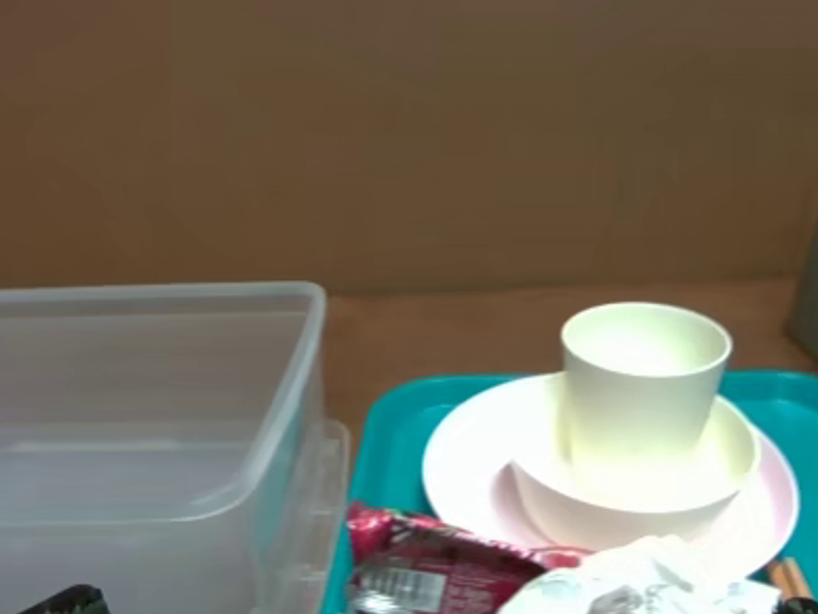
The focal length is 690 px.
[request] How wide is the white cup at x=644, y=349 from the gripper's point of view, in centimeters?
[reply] About 6.8 cm.
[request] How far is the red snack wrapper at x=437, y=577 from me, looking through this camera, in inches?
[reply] About 10.1 in.
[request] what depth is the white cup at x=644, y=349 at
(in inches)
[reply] About 13.3 in.
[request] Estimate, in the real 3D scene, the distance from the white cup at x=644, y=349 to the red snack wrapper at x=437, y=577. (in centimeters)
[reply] About 15.7 cm.
